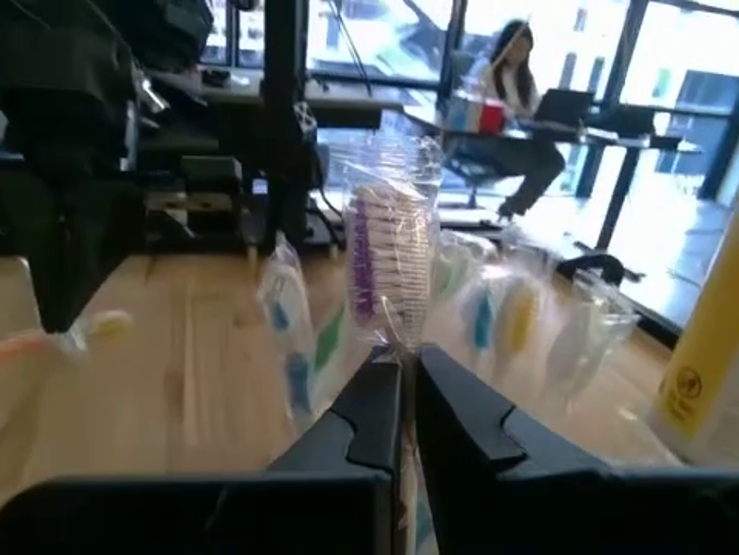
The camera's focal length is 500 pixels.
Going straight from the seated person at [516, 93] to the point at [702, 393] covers 262.1 centimetres.
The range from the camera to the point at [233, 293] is 52.7 centimetres.
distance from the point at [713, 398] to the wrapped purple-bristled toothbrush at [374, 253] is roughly 36.5 centimetres
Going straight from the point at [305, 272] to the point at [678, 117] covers 459.9 centimetres.
